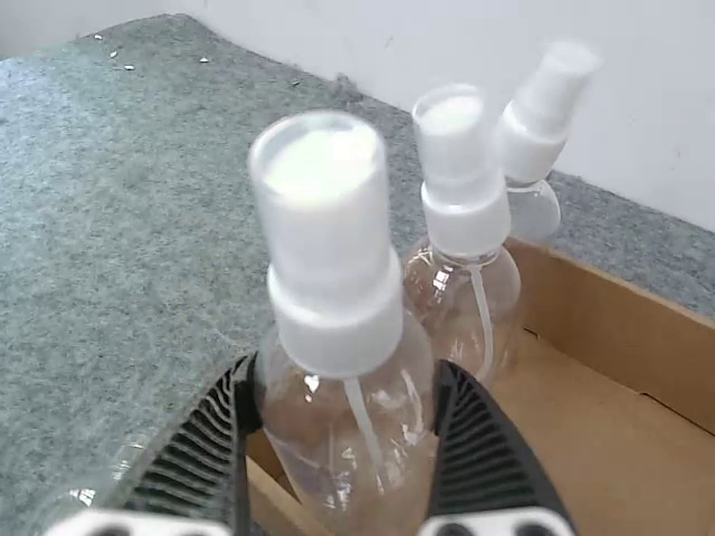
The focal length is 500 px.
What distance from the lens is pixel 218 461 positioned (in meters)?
0.090

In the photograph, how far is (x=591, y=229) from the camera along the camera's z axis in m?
0.323

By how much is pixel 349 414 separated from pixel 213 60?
0.462m

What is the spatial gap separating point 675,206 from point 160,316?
1.063 feet

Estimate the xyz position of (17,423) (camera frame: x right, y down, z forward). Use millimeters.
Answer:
(-151, 67, 216)

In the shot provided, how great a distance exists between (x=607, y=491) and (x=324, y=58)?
39.7 cm

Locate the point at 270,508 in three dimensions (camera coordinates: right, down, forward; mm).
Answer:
(-29, 71, 150)

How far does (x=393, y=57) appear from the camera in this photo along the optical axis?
0.408 metres

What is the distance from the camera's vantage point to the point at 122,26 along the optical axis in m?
0.533

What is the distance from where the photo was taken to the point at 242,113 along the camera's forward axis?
1.355ft

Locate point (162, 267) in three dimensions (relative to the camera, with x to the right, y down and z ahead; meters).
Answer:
(-0.117, -0.001, 0.286)

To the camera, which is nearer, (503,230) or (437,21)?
(503,230)

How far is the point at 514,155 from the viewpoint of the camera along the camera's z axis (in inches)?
6.45

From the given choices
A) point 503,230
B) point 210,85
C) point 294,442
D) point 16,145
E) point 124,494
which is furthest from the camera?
point 210,85

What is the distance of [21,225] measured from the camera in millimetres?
307

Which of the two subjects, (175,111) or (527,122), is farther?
(175,111)

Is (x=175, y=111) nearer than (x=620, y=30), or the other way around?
(x=620, y=30)

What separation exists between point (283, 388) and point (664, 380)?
0.188 metres

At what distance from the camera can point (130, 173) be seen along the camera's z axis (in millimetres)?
348

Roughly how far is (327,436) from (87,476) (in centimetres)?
14.8

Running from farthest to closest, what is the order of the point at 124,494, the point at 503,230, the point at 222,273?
the point at 222,273 → the point at 503,230 → the point at 124,494

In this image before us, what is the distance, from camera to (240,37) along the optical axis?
506mm

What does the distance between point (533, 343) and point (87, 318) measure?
22.6 cm
